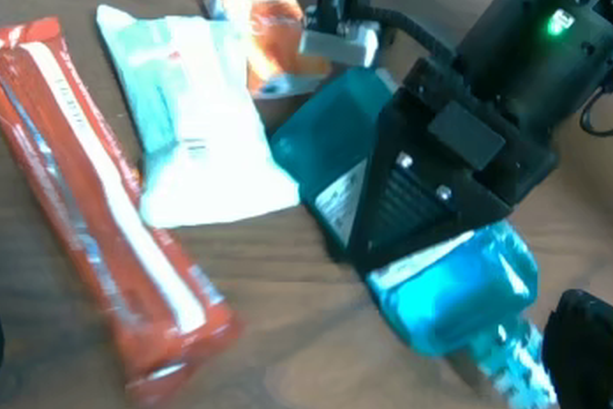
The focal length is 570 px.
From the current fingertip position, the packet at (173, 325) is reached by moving 37 millimetres left, 100 millimetres down and 97 millimetres forward.
